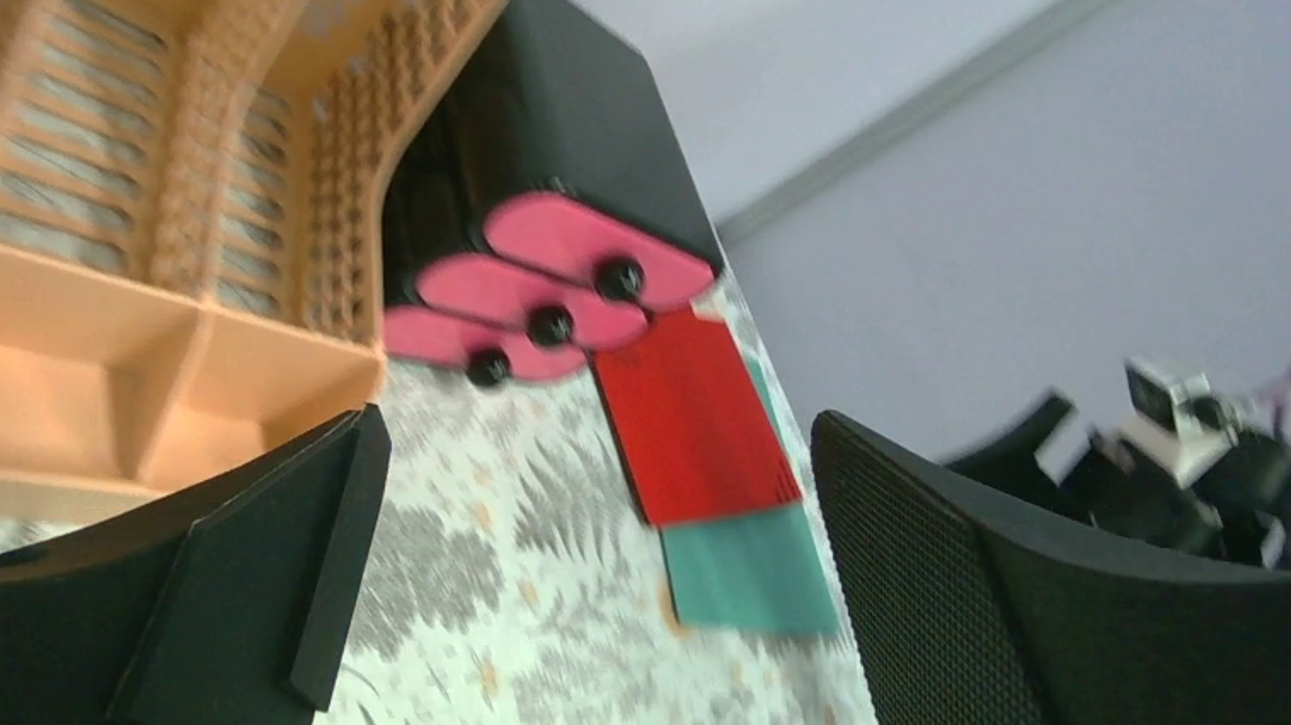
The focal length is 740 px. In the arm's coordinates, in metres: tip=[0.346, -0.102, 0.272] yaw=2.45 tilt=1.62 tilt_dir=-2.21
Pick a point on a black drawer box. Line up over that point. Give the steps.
Black drawer box: at (561, 113)
Going straight down, the gripper lands at: (111, 702)
Gap right in the picture ≈ 0.046 m
Gap up in the picture ≈ 0.271 m
Picture right, in the arm's axes = (cos(yaw), sin(yaw)) = (cos(2.45), sin(2.45)) = (-0.770, 0.638)
Picture up, in the arm's axes = (-sin(yaw), cos(yaw)) = (-0.638, -0.770)
Move = gap right × picture right + gap up × picture up = 0.046 × (-0.770, 0.638) + 0.271 × (-0.638, -0.770) = (-0.208, -0.179) m
New position = tip + move = (0.346, -0.102) + (-0.208, -0.179) = (0.138, -0.281) m
Length of the move = √((-0.208)² + (-0.179)²) = 0.274 m
Already lined up (within 0.02 m)? 0.274 ≥ 0.02, so no
